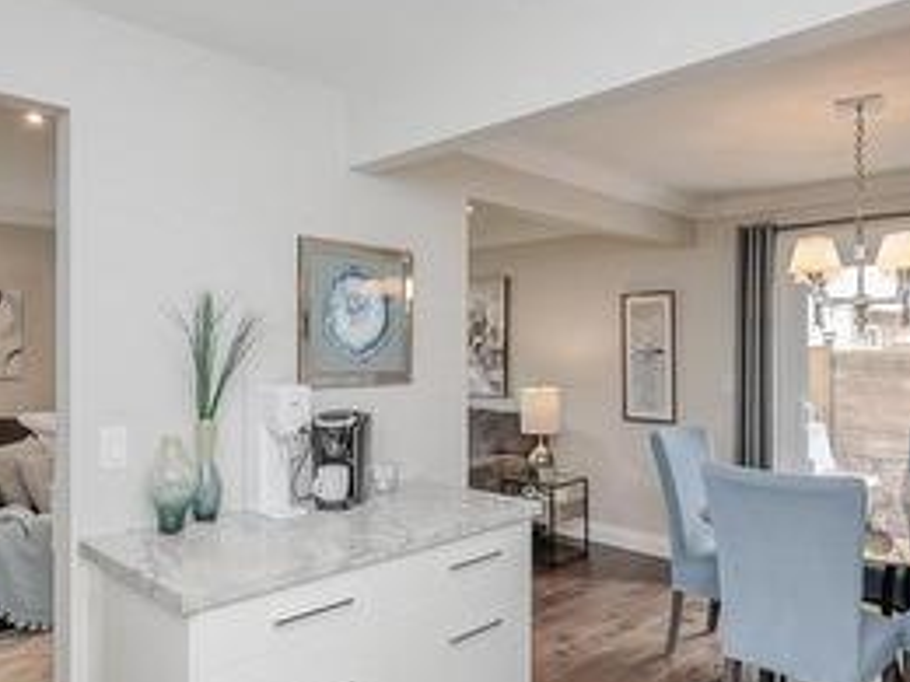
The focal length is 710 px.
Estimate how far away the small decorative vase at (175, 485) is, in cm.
207.4
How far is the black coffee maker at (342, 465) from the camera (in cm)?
237.1
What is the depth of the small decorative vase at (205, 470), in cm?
218.6
